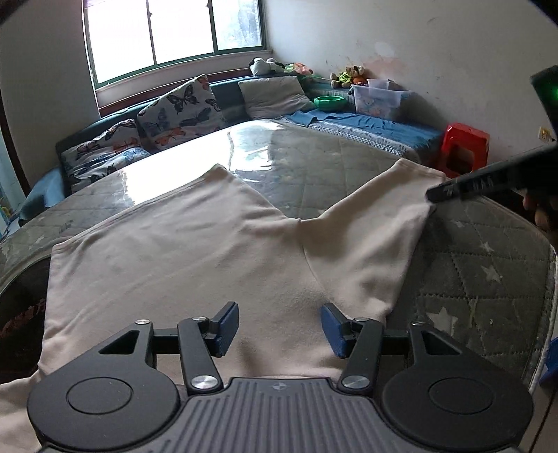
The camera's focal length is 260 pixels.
Given the grey cushion located at [276, 95] and the grey quilted mattress located at [488, 264], return the one closer to the camera. Answer in JSON.

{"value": "grey quilted mattress"}

Given the surface at [110, 71] and the surface at [83, 112], return the one closer to the camera. Answer in JSON.

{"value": "surface at [83, 112]"}

Given the surface at [122, 165] and the cream garment located at [181, 251], return the one closer to the camera. Answer in JSON.

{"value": "cream garment located at [181, 251]"}

Given the surface at [302, 156] and the surface at [166, 127], return the one closer to the camera. Answer in JSON.

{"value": "surface at [302, 156]"}

Given the surface at [299, 167] and the surface at [280, 69], return the one closer to the camera. Answer in JSON.

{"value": "surface at [299, 167]"}

Distance between the cream garment located at [181, 251] and the grey quilted mattress located at [488, 264] please
In metres, please. Answer in JSON.

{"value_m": 0.30}

